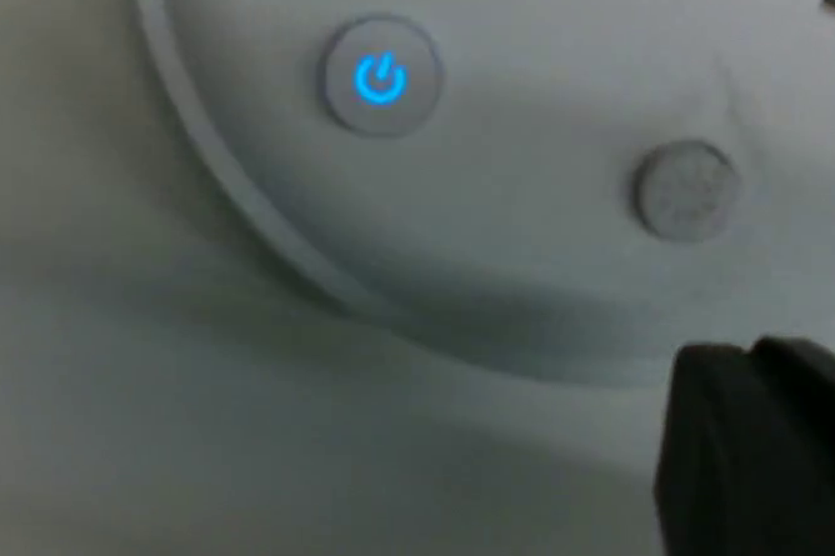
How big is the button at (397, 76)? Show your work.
True size ≈ 1.5 cm
Edges: (321, 76), (441, 76)
Size in pixels = 441 - 321 = 120 px
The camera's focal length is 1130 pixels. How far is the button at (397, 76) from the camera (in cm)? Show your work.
Distance from the camera = focal length * true size / size in pixels = 1130 * 1.5 / 120 = 14.1 cm
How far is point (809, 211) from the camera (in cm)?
14.4
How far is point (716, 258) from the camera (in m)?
0.145
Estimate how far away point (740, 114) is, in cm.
14.3
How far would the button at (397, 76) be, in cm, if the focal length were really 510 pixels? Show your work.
Distance from the camera = focal length * true size / size in pixels = 510 * 1.5 / 120 = 6.4 cm
